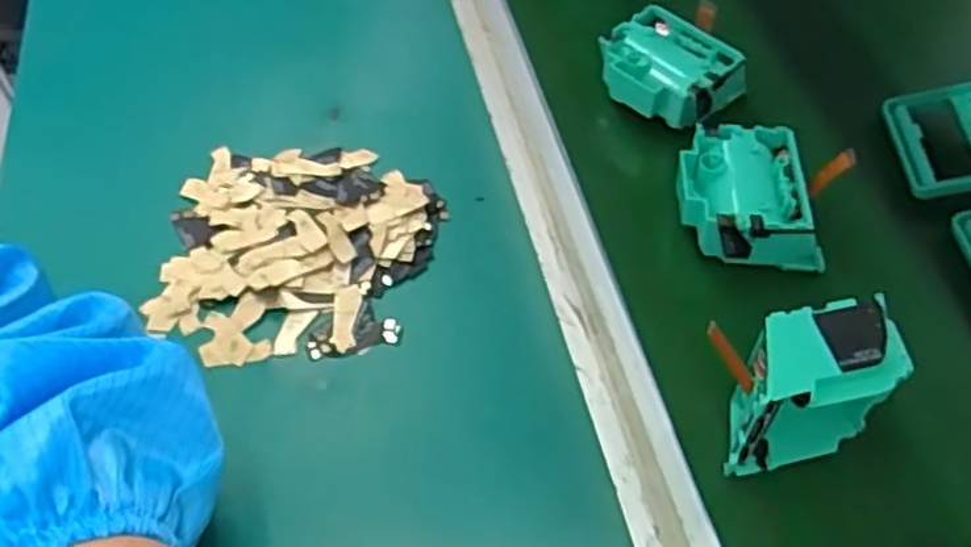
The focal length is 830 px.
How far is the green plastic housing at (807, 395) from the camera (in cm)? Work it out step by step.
Edges: (736, 385), (900, 384)
Real size: about 7.3 cm
Size in pixels = sqrt((900 - 736)^2 + (385 - 384)^2) = 164 px
Distance = focal length * real size / size in pixels = 830 * 7.3 / 164 = 36.9 cm
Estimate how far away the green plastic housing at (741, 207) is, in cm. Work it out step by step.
Edges: (676, 198), (809, 198)
Real size: about 7.4 cm
Size in pixels = 809 - 676 = 133 px
Distance = focal length * real size / size in pixels = 830 * 7.4 / 133 = 46.2 cm
